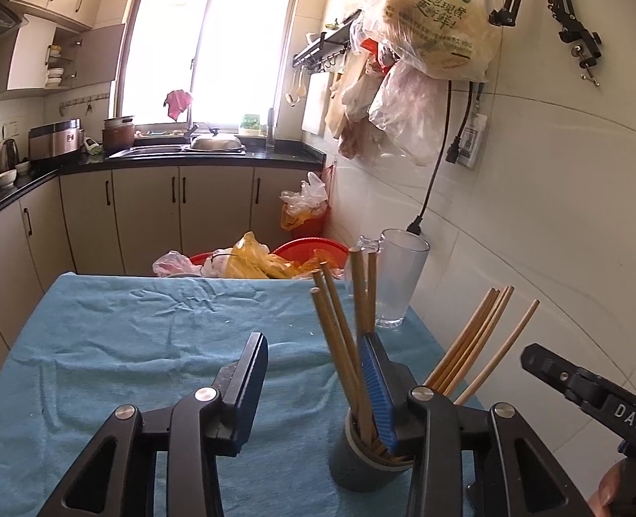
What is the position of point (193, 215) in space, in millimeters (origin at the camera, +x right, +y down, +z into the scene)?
(-618, -216, 1288)

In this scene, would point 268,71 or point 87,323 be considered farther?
point 268,71

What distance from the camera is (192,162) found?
117.1 centimetres

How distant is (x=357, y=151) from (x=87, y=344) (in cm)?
96.6

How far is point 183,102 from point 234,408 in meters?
1.72

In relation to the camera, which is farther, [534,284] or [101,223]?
[101,223]

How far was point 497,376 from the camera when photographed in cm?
41.1

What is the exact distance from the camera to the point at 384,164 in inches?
32.01

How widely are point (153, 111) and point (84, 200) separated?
2.666 feet

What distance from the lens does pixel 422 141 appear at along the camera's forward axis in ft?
1.84

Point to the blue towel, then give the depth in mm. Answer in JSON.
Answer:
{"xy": [144, 329], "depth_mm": 342}

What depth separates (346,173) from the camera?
42.57 inches

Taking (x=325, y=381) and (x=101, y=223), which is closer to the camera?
(x=325, y=381)

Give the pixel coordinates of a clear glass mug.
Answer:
(397, 279)

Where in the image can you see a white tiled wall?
[569,237]

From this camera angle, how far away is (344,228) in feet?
3.64

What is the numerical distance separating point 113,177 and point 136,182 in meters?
0.14

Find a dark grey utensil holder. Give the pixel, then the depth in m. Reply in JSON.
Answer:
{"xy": [363, 461], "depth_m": 0.171}

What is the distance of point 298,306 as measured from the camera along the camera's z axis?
46.4cm

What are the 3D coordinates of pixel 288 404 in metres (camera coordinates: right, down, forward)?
(-0.034, 0.169, 0.295)

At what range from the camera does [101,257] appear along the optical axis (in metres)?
1.22
